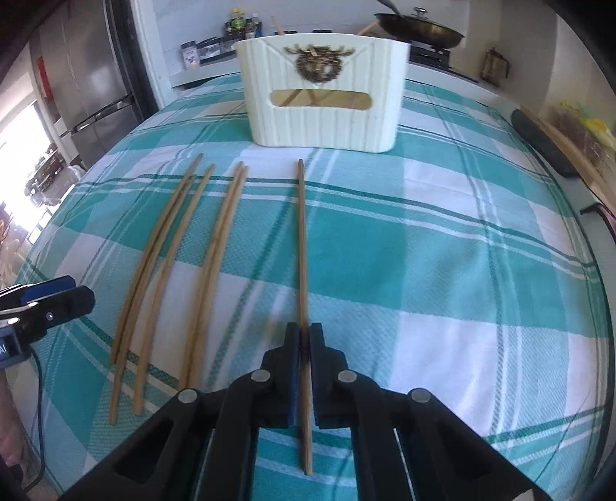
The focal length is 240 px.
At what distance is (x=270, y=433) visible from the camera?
9.7 centimetres

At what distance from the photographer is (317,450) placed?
3.60 inches

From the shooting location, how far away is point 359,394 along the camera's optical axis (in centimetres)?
6.5

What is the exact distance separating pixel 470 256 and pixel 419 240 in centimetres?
4.5

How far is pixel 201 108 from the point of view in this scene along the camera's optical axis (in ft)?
1.167

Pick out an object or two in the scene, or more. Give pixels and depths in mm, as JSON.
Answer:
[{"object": "cream holder", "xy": [323, 96], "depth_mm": 175}, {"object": "teal checked tablecloth", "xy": [423, 269], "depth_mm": 144}, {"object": "sixth chopstick", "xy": [302, 238], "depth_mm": 159}]

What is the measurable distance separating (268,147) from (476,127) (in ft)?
1.233

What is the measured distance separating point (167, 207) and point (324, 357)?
0.626ft

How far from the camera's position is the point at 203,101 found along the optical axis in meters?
0.382

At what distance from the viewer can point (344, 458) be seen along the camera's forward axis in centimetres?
8.8

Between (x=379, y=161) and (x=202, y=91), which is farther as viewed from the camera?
(x=202, y=91)

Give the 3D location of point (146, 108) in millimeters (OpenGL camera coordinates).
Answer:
(-577, 583, -576)

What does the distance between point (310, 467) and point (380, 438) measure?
7.0cm

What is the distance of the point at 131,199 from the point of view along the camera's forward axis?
0.209 metres

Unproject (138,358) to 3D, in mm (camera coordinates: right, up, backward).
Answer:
(-108, -60, -119)

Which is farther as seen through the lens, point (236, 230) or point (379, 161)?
point (379, 161)

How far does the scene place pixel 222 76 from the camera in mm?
516

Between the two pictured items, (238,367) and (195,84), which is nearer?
(238,367)
